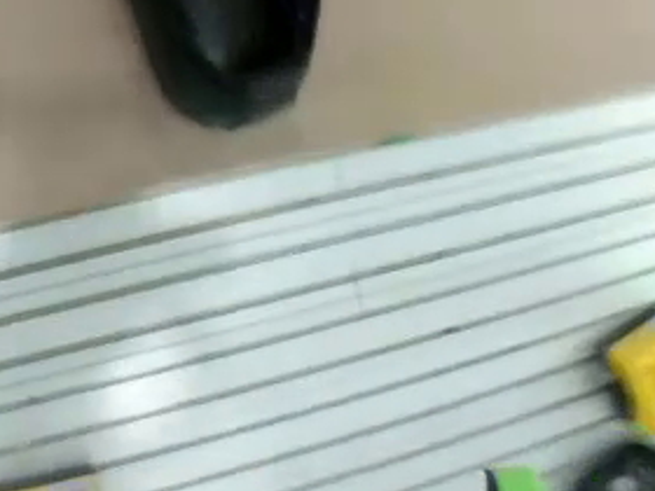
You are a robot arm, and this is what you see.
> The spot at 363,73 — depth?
17.5 inches
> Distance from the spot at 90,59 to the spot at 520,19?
9.5 inches
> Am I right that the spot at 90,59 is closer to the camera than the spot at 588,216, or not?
Yes
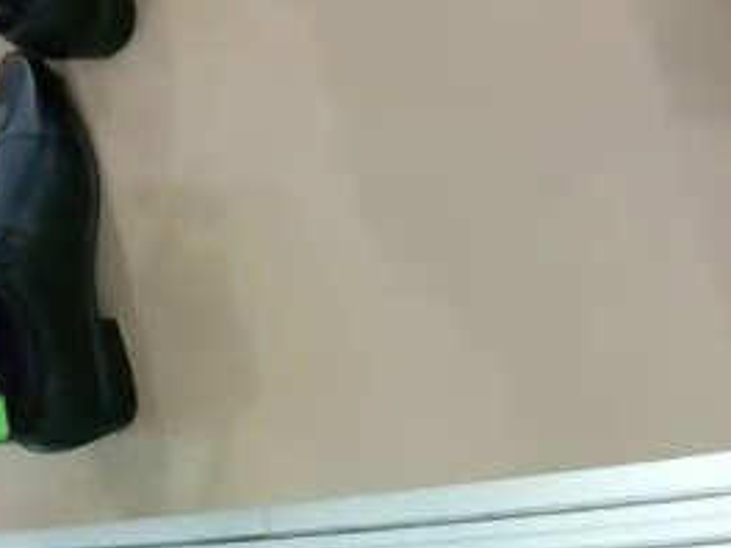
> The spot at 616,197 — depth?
18.9 inches
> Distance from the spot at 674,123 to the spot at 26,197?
15.5 inches
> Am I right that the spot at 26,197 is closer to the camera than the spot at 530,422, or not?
No
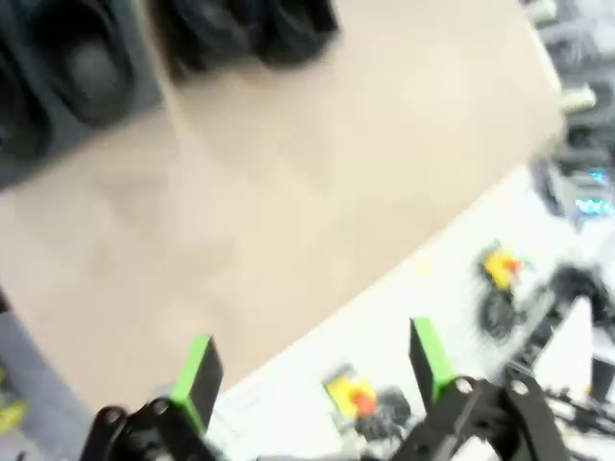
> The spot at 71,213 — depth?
13.5 inches
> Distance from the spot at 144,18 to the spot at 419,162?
18.2 inches
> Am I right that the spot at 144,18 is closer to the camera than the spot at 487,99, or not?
Yes
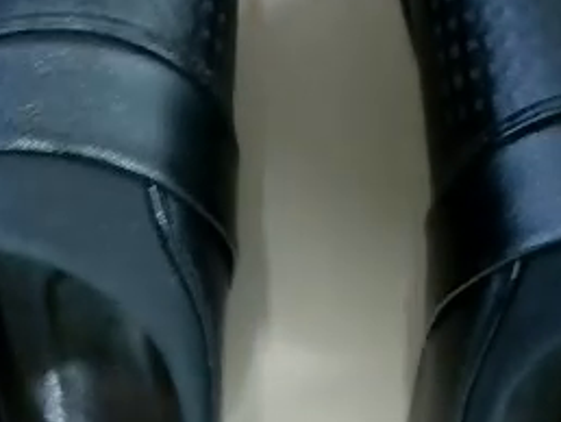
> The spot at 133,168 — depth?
5.0 inches
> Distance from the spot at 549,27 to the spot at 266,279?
4.5 inches
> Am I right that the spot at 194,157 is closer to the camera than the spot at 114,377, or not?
Yes
